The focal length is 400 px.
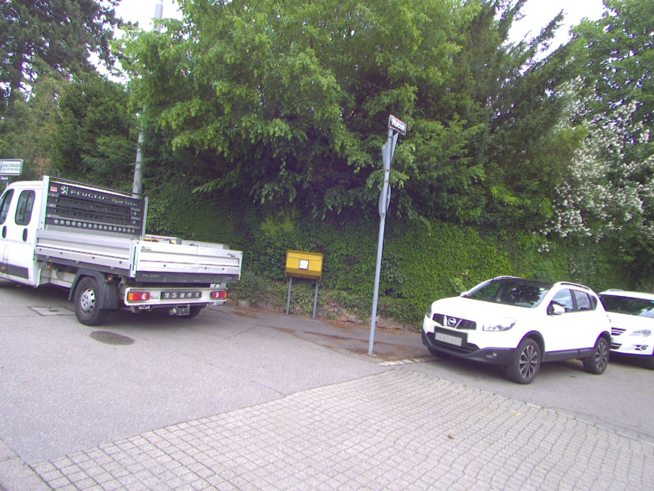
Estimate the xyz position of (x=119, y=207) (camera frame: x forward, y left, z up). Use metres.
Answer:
(9.03, 4.66, 0.82)

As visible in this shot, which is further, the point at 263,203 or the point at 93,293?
the point at 263,203

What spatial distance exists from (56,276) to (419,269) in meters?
7.48

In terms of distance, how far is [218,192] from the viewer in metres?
9.87

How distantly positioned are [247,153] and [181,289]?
119 inches

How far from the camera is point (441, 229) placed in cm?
968

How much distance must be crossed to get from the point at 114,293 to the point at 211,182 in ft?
15.1

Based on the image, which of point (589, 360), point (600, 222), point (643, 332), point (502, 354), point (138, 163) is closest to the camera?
point (502, 354)

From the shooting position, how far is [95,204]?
7.71 m

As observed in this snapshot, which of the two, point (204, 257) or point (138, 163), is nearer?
point (204, 257)

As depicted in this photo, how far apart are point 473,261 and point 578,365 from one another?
301 cm

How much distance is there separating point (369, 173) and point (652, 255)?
9.46m

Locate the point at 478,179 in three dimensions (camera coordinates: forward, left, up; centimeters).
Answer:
(957, -355, 149)

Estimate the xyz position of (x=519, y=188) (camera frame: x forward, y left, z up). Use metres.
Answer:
(10.29, -4.87, 1.38)

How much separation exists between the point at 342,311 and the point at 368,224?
212 centimetres

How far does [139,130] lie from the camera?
10.0 metres

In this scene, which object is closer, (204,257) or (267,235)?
(204,257)

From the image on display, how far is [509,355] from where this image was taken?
5.88 metres

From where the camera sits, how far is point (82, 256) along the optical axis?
610 centimetres

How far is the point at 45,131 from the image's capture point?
13067mm

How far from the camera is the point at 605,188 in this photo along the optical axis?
11.1 m

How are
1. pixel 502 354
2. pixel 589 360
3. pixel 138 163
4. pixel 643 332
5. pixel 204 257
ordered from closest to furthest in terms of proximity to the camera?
1. pixel 502 354
2. pixel 204 257
3. pixel 589 360
4. pixel 643 332
5. pixel 138 163

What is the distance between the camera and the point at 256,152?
8.87 m
